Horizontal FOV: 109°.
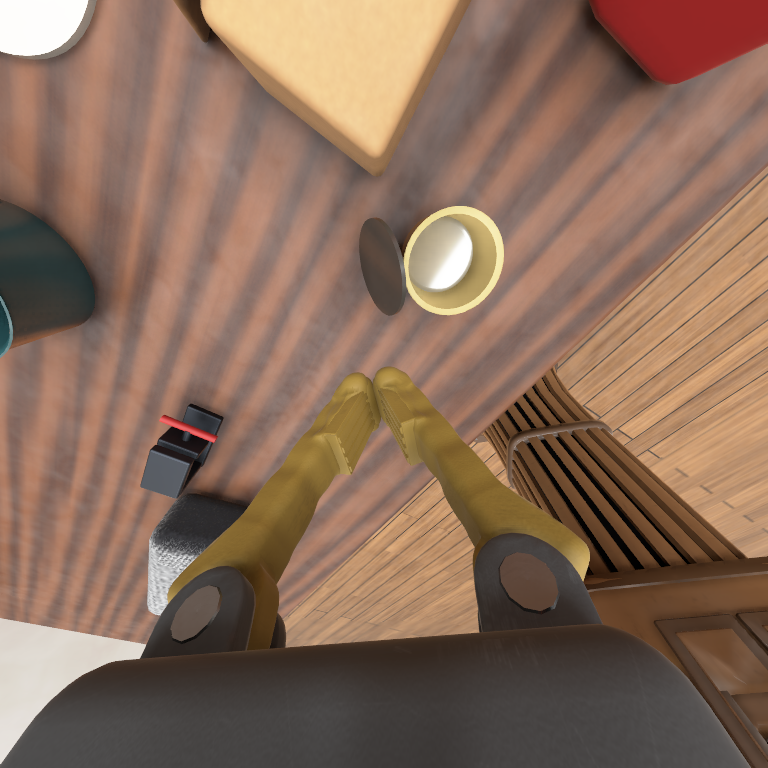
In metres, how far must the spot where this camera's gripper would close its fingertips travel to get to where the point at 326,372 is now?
0.25

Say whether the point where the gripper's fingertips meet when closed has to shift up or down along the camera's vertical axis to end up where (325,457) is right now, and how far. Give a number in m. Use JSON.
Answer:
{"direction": "down", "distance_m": 0.022}

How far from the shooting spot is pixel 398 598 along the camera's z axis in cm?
243.1

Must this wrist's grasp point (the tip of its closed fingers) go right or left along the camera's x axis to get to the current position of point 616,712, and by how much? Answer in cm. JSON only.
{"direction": "right", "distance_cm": 2.6}

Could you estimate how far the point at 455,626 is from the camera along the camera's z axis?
2.75 meters

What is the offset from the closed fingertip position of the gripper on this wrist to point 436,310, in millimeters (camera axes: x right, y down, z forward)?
(52, -74, 118)

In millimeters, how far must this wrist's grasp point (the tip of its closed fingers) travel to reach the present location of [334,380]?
254

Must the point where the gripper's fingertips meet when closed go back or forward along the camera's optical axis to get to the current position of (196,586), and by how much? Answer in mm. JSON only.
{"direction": "back", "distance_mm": 77}

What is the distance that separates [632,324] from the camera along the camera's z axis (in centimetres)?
114.6

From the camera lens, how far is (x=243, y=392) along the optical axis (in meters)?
0.39

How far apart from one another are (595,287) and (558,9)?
0.775 ft

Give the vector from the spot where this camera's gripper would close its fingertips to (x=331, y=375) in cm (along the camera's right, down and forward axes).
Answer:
(-7.0, -1.7, 24.1)

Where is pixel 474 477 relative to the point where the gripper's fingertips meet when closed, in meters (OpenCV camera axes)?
(0.027, 0.020, -0.065)

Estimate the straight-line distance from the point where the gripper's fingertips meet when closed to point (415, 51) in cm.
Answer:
19.7

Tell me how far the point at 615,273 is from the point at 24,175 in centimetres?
61.9

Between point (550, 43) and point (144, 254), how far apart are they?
42.8 centimetres

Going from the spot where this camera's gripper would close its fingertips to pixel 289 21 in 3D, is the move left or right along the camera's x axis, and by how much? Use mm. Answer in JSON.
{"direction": "left", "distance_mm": 49}

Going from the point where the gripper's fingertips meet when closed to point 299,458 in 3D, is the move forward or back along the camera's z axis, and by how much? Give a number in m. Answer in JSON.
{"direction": "back", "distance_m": 0.043}

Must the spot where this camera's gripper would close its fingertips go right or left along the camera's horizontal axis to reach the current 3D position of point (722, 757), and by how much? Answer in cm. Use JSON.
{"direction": "right", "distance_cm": 3.4}

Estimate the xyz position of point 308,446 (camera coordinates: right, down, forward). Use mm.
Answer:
(-27, 22, 96)
